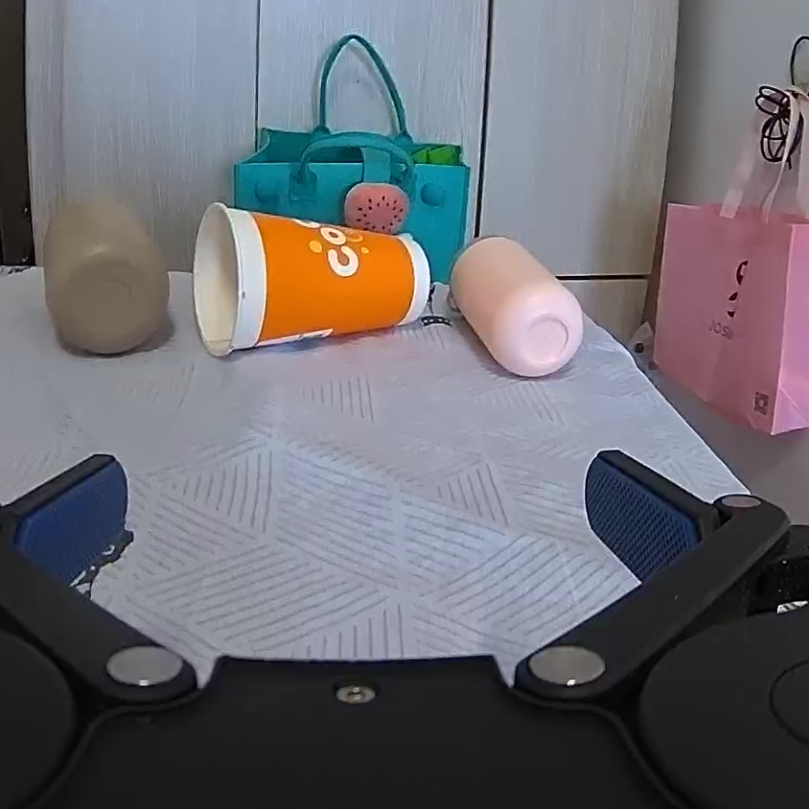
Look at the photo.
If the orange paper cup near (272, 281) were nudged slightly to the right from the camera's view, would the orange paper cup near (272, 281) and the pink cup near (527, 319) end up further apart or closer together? closer together
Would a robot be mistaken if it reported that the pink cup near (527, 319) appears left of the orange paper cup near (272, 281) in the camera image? yes
